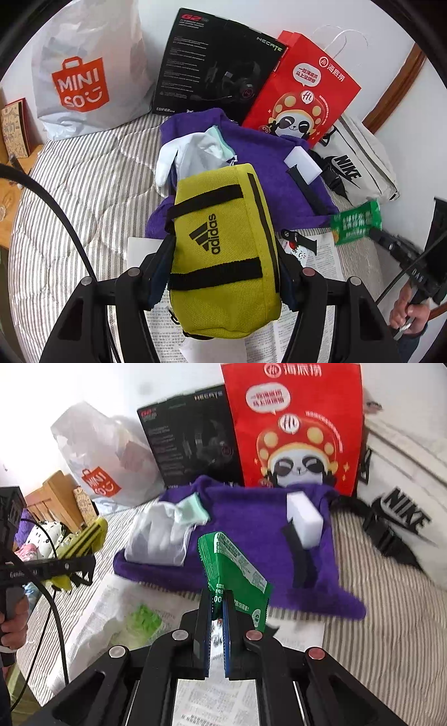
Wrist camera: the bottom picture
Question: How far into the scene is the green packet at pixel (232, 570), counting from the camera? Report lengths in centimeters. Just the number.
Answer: 13.1

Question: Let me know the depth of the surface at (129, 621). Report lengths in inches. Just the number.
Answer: 9.4

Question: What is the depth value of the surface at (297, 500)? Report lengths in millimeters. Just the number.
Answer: 294

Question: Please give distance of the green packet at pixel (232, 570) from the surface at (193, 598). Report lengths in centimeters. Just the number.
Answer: 16.6

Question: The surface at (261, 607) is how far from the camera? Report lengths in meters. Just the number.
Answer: 0.157

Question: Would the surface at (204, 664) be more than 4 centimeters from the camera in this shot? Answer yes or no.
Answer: yes

